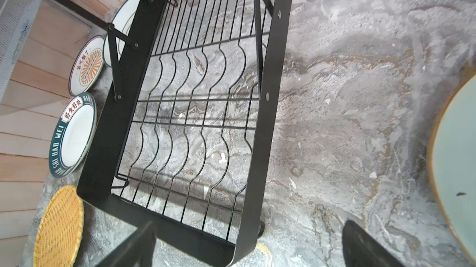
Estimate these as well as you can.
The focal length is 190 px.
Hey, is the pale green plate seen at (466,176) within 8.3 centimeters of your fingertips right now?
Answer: no
